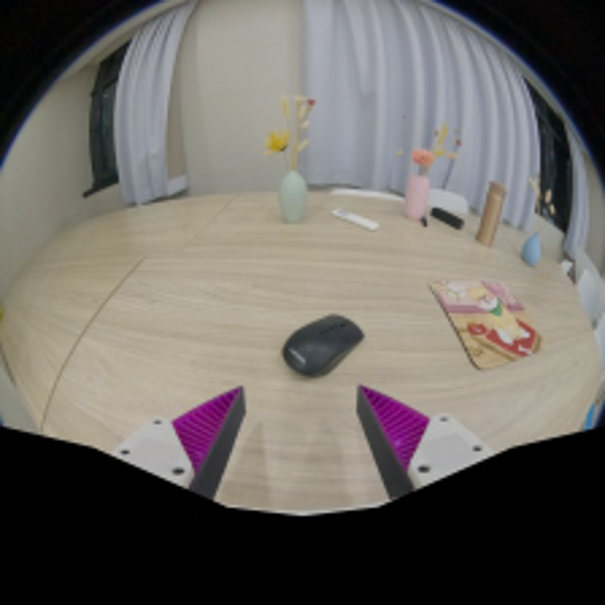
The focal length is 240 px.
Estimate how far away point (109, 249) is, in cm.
53.1
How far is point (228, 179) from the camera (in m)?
1.159
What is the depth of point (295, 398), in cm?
24.2
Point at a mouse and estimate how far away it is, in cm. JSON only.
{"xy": [317, 347], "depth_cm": 26.1}
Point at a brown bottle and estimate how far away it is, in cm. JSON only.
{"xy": [490, 225], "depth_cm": 52.5}
